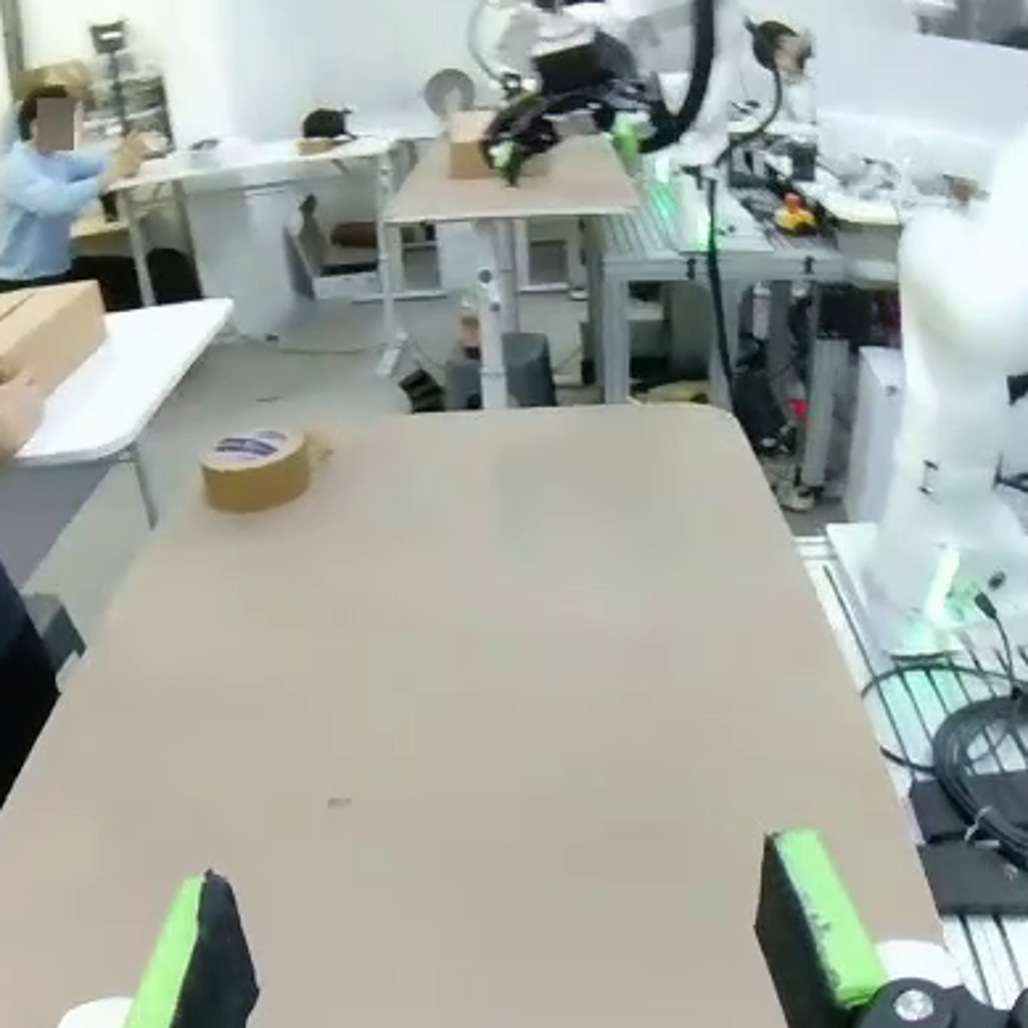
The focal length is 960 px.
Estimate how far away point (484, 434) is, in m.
1.010
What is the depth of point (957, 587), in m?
0.863
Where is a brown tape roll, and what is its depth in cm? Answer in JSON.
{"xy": [257, 469], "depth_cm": 90.3}
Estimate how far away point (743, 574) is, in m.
0.763
